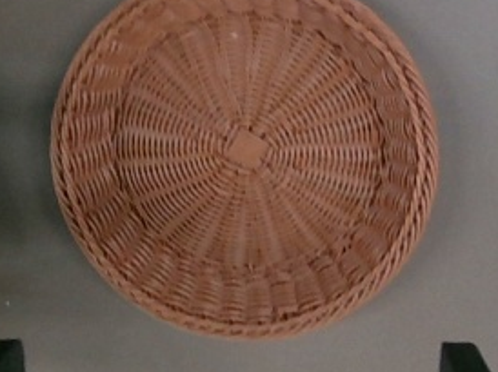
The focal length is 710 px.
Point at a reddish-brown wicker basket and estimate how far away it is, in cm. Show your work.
Position in the image: (246, 144)
Edge pixels: (51, 150), (437, 150)
Size in the image = 437 - 51 = 386 px
Physical size ≈ 29.2 cm
Depth = focal length * physical size / size in the image = 710 * 29.2 / 386 = 53.7 cm
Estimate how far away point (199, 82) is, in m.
0.563
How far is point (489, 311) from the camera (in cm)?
60.6
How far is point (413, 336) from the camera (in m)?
0.614
